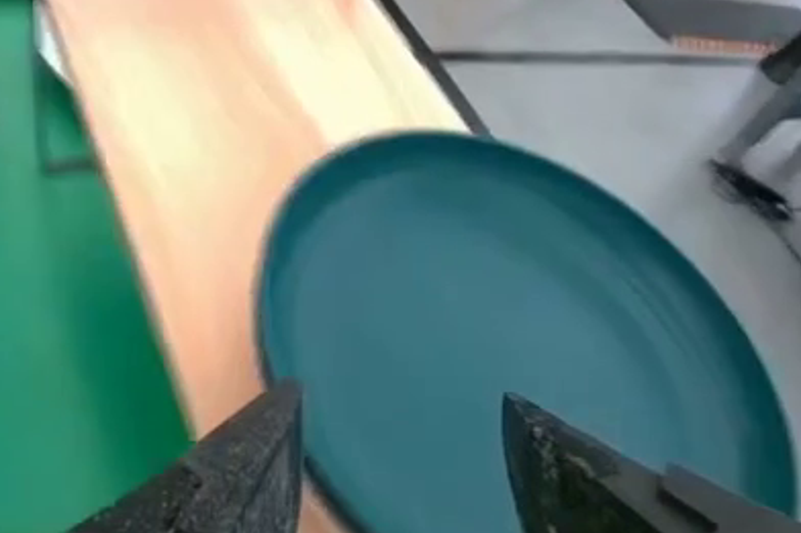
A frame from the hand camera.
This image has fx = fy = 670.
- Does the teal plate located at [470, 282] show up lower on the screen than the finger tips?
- no
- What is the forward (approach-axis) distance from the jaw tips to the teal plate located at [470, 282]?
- 149 millimetres
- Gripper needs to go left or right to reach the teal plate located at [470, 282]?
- right
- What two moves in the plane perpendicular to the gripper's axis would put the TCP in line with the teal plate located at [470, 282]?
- right: 44 millimetres / down: 33 millimetres
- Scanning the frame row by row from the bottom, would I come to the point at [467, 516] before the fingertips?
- yes
